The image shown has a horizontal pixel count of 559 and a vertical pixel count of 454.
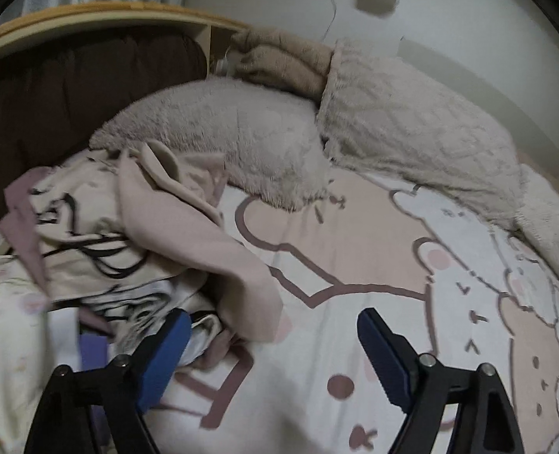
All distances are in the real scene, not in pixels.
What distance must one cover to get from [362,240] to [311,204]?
91 millimetres

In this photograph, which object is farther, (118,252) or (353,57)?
(353,57)

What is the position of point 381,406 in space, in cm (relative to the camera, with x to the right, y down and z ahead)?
(9.1, 15.4, 14.9)

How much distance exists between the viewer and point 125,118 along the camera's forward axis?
0.326 metres

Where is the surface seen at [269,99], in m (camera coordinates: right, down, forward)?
(-0.021, -0.289, 0.483)

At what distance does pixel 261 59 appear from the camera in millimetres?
521

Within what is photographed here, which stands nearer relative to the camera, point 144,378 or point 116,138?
point 144,378

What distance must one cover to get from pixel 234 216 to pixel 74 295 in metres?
0.212

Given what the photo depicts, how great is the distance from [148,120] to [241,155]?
0.587 feet

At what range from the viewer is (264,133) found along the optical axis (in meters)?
0.357

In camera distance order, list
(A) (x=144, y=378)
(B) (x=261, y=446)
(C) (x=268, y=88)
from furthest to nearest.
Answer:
(C) (x=268, y=88) → (B) (x=261, y=446) → (A) (x=144, y=378)

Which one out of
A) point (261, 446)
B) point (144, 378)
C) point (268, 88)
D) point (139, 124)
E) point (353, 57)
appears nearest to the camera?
point (144, 378)

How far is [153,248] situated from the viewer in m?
0.145

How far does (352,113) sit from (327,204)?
0.265 metres

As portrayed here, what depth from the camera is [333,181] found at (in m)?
0.424

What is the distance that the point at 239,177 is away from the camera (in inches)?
13.14

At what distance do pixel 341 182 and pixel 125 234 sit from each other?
0.372 meters

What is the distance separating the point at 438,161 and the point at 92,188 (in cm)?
64.4

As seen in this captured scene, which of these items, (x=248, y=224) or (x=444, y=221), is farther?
(x=444, y=221)

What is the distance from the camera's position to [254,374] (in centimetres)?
16.6

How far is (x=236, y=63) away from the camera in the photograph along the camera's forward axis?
546mm

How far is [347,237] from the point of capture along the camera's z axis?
0.311 metres

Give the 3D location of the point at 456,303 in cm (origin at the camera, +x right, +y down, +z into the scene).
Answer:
(24.0, 9.7, 24.2)
